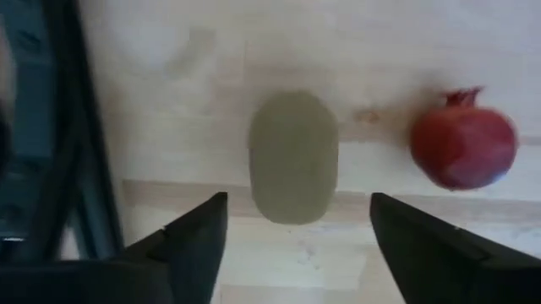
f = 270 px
Q1. I need to point straight at the pomegranate. How much left/right, how much up/down? Roughly is fine.
A1. Go 77 mm right and 19 mm up.

Q2. how much further forward from the jaw tips to the pomegranate
Roughly is fine.
A2. Roughly 24 mm.

